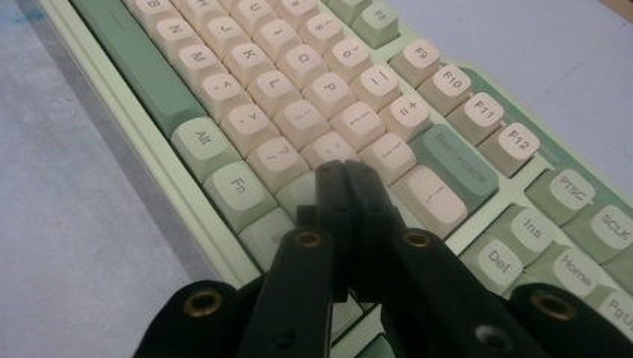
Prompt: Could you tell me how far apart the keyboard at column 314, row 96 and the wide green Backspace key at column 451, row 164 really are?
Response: Approximately 0.062 m

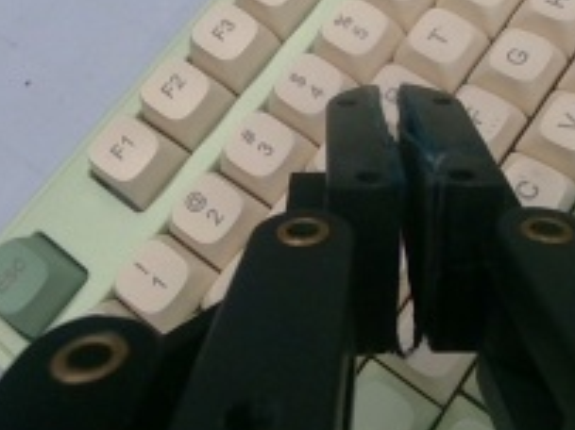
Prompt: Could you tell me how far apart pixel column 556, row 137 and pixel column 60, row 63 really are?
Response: Approximately 0.170 m

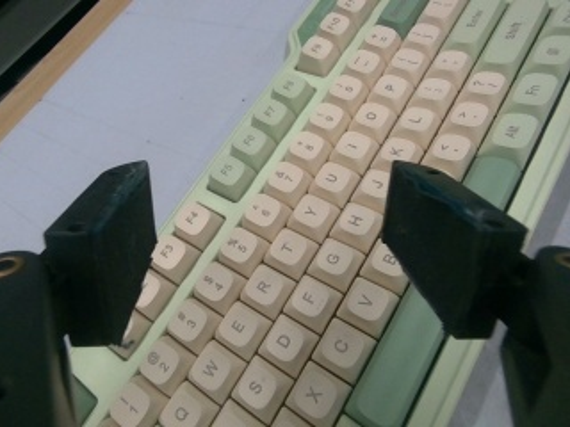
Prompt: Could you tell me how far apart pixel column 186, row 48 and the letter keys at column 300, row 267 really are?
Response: Approximately 0.233 m

